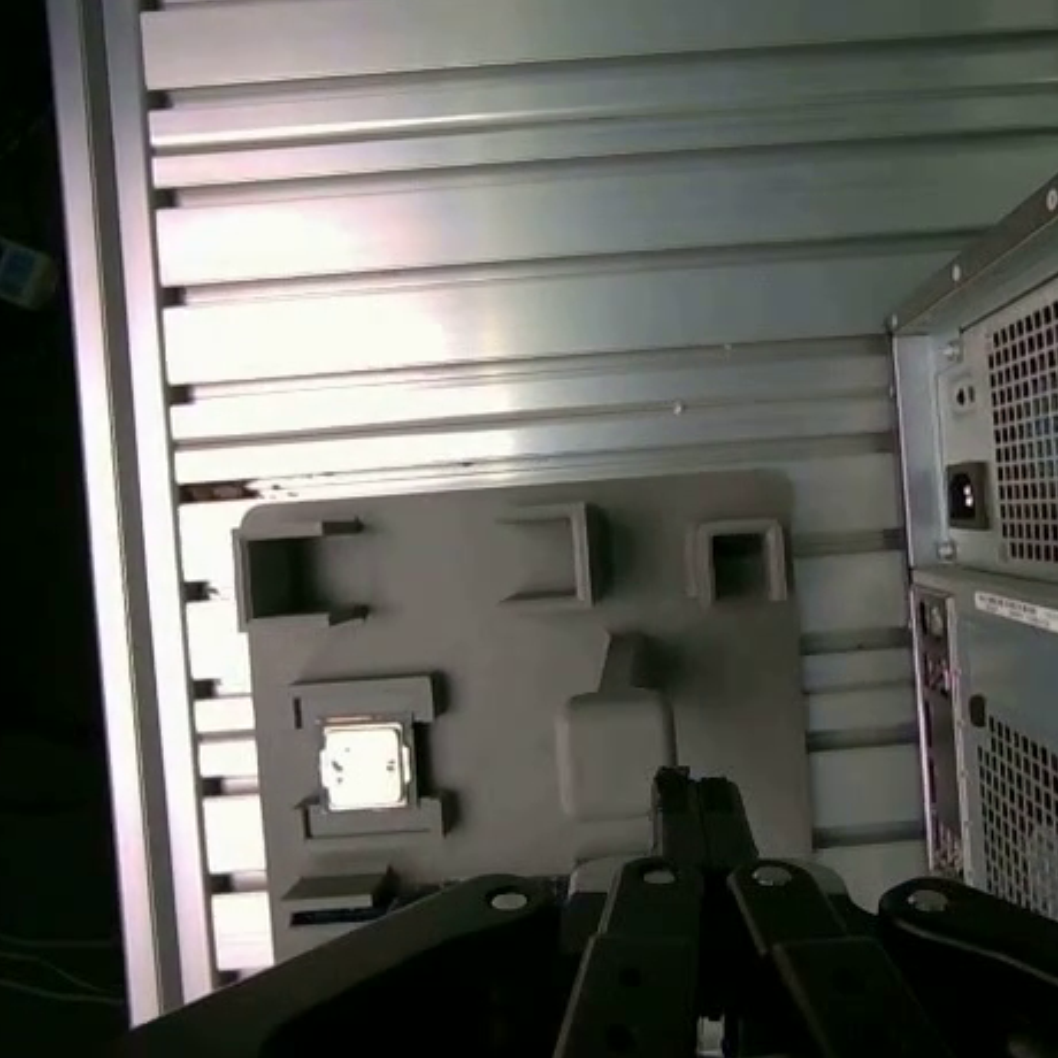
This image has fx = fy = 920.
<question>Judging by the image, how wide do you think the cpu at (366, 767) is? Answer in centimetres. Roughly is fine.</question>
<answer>4 cm</answer>
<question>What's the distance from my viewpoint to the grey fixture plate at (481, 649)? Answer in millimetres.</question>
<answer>362 mm</answer>
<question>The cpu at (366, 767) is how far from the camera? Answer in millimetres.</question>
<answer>349 mm</answer>
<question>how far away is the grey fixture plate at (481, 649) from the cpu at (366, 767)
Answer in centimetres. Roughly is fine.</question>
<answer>6 cm</answer>
